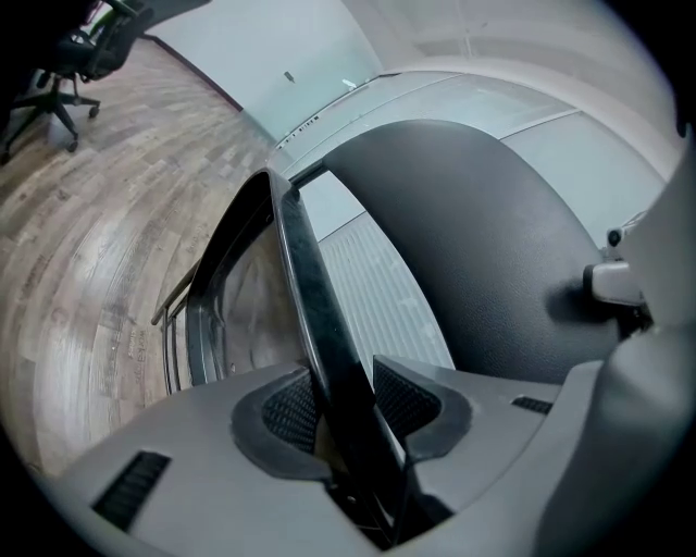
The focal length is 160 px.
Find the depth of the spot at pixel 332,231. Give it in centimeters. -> 67.8cm
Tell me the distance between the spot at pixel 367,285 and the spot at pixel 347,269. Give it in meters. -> 0.106m
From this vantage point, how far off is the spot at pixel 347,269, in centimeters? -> 60.5cm
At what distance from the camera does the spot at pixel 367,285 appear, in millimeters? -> 546mm
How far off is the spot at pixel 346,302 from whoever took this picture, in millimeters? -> 560mm
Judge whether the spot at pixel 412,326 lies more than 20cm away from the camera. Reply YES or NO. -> YES
